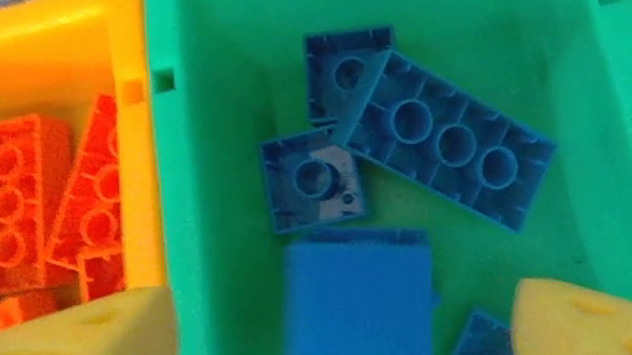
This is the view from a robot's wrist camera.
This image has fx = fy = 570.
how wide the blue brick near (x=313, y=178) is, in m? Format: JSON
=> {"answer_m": 0.030}
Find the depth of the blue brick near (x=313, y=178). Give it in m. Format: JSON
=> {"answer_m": 0.192}
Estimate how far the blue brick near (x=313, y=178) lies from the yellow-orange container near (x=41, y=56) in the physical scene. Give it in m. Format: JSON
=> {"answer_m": 0.095}
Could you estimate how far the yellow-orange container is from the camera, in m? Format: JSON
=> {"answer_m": 0.179}
